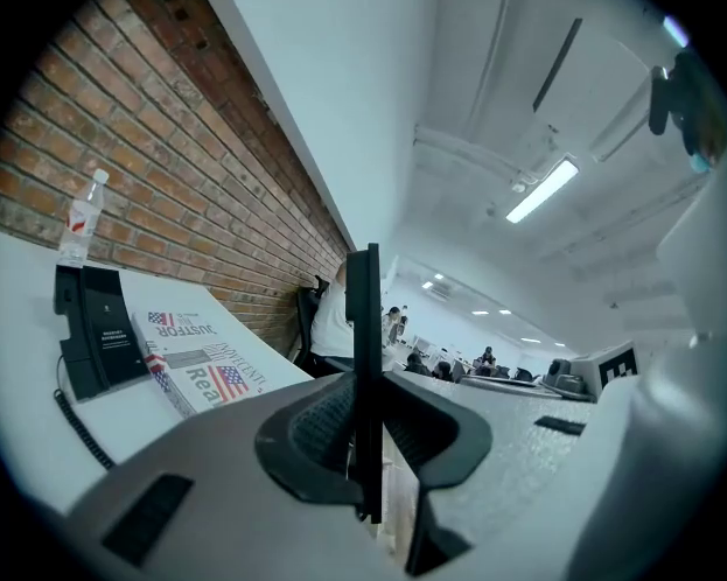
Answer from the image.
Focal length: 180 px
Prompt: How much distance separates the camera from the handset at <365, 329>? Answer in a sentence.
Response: The range from the camera to the handset at <365, 329> is 0.10 m.

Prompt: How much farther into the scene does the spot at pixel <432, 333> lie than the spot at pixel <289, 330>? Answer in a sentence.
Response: Depth-wise, the spot at pixel <432, 333> exceeds the spot at pixel <289, 330> by 3.28 m.

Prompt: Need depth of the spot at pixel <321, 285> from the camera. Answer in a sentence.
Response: The distance between the lens and the spot at pixel <321, 285> is 1.34 m.

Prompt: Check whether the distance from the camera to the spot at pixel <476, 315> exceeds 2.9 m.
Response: yes

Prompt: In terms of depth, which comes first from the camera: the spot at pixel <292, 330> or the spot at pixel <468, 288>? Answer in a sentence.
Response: Of the spot at pixel <292, 330> and the spot at pixel <468, 288>, the lower depth value goes to the spot at pixel <292, 330>.

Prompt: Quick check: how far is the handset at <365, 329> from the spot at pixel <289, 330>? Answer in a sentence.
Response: The segment joining the handset at <365, 329> and the spot at pixel <289, 330> has a length of 1.61 m.

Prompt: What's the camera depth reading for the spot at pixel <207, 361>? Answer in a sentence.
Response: Looking through the camera, the spot at pixel <207, 361> is about 0.25 m away.

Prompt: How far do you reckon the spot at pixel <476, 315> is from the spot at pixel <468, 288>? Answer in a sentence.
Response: The distance from the spot at pixel <476, 315> to the spot at pixel <468, 288> is 2.30 m.

